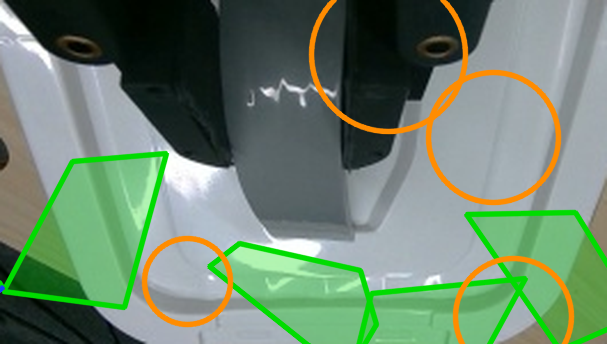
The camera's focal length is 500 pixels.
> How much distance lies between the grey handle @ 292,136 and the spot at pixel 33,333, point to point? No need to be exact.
69 in
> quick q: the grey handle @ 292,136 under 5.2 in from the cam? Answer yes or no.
yes
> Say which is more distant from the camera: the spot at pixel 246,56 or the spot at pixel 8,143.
the spot at pixel 8,143
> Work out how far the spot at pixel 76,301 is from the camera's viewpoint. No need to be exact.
58 in
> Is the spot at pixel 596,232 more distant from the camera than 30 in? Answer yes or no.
no
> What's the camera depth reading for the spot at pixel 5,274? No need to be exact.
56 in
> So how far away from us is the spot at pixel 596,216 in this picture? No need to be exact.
15 in
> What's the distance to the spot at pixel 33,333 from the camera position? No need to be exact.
62 in
